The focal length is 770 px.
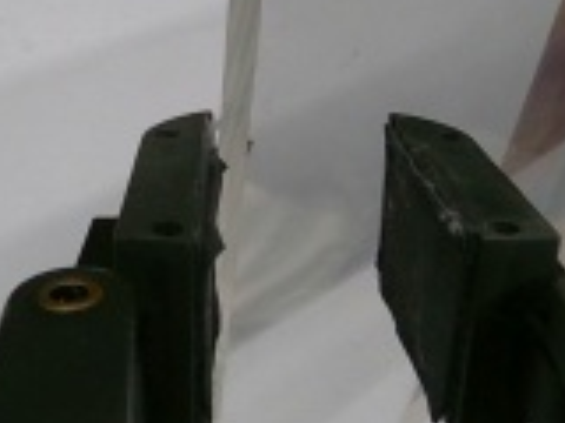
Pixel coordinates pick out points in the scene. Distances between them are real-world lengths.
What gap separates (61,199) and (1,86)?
64 mm

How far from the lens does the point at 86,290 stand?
0.238 feet

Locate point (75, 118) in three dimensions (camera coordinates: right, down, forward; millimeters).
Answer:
(-90, -41, 327)

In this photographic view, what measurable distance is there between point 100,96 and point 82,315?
28.3 centimetres

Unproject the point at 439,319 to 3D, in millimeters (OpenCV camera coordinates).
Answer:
(18, 12, 88)

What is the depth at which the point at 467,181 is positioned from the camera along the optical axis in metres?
0.092

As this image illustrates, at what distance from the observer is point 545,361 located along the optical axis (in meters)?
0.077

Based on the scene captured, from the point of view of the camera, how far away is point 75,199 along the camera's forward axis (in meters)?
0.304

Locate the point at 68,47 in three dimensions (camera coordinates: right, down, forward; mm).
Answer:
(-99, -76, 349)

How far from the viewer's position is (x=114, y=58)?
0.353m

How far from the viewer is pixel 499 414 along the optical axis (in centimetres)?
8.6

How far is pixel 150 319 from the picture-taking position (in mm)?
80

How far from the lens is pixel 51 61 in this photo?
341 mm

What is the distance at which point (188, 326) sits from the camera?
0.262ft
